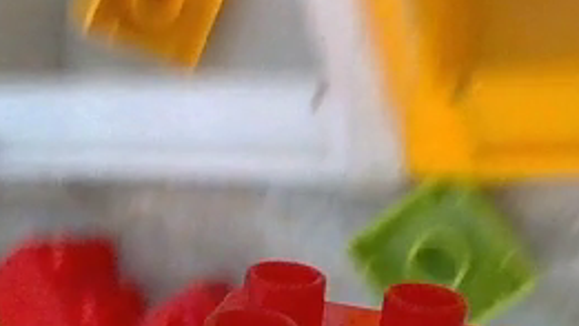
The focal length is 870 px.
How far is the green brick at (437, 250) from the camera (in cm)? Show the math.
Real span ≈ 3.2 cm
Edges: (397, 200), (491, 318)
Apparent span = √((491 − 397)² + (318 − 200)²) = 151 px
Distance = focal length × real span / apparent span = 870 × 3.2 / 151 = 18.4 cm
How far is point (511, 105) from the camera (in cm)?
16.8
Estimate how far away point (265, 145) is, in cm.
19.4
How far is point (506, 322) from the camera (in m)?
0.20
